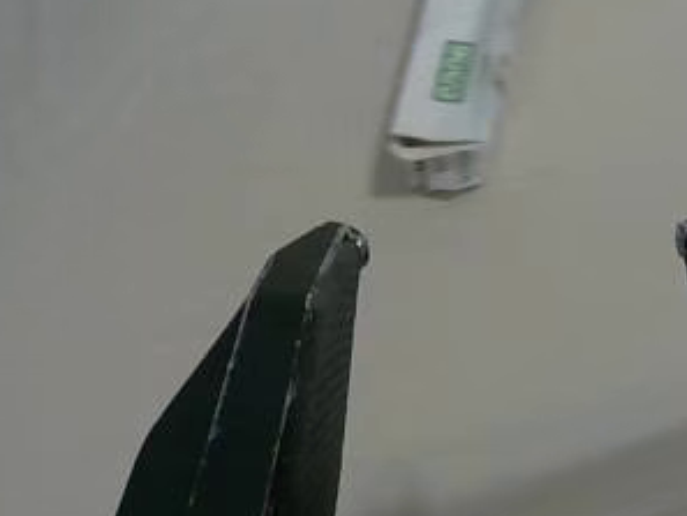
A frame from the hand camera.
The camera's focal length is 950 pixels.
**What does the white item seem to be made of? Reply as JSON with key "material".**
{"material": "paper or thin card"}

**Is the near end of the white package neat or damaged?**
It looks crumpled and partly open.

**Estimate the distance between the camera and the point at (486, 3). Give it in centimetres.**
29.0 centimeters

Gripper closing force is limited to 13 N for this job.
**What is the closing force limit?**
13 N

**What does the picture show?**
A dark gripper finger points toward a white package with a green mark, lying on a plain pale surface.

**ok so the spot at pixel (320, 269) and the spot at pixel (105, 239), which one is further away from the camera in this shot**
the spot at pixel (105, 239)

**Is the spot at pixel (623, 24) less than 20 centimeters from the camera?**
no

